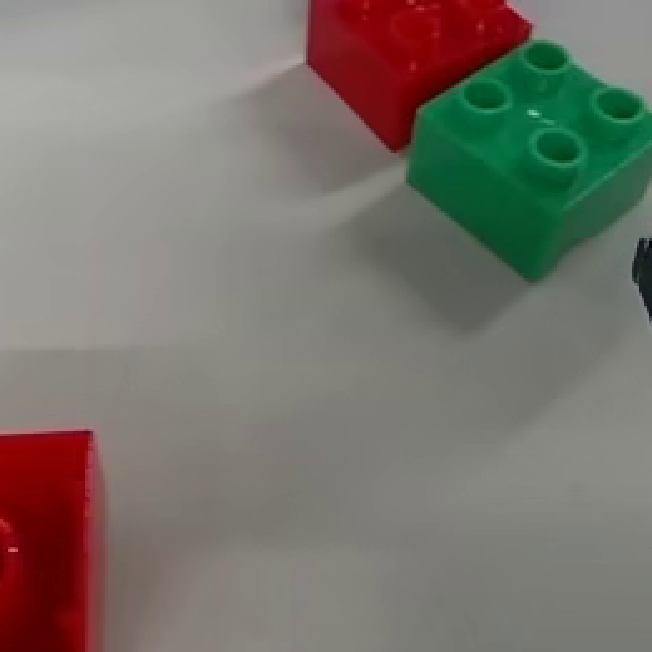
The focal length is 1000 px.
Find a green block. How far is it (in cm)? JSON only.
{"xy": [532, 149], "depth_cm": 16.4}
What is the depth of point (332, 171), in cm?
19.2
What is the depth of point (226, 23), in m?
0.222
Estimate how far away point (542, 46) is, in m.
0.182
